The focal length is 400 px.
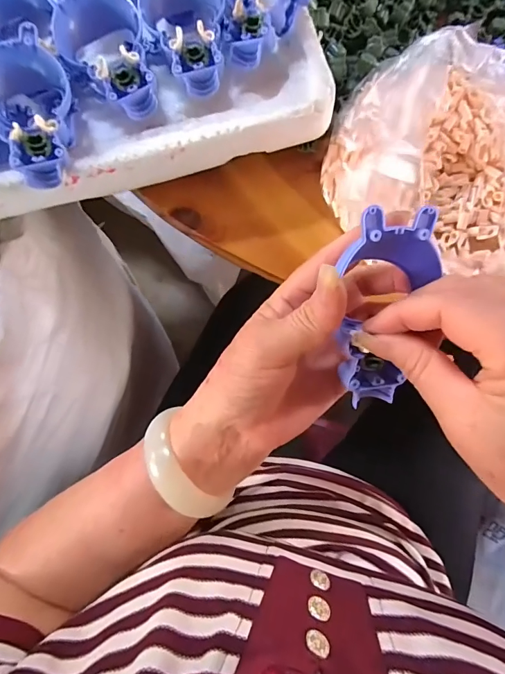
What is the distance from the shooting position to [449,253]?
328mm

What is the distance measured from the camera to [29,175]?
0.263 metres

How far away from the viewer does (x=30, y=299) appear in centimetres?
32.7

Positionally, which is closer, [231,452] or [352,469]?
[231,452]

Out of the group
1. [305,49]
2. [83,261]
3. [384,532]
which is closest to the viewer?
[305,49]

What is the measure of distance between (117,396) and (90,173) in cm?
28.1

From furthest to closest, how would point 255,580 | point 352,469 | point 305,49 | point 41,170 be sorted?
1. point 352,469
2. point 305,49
3. point 41,170
4. point 255,580

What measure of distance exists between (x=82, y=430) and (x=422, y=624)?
0.351 m

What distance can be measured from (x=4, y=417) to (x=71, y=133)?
218 mm

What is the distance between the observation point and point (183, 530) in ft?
0.814

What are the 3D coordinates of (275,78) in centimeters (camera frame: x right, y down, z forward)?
(1.7, -19.7, 30.1)

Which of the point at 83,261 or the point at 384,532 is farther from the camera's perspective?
the point at 83,261

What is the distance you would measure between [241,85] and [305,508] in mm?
349

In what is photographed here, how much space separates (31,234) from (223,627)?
1.082 ft

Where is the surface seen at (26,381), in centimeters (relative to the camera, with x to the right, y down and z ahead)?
(-18.3, 3.6, 32.1)

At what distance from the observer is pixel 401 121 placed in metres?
0.305

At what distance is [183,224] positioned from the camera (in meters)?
0.344

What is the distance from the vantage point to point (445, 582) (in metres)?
0.336

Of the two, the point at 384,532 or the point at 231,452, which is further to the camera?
the point at 384,532

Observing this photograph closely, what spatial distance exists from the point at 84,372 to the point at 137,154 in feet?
0.736

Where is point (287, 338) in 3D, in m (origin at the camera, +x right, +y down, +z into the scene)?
(0.017, 0.000, 0.186)

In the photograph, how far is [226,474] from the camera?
0.228 m

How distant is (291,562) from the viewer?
0.222 metres
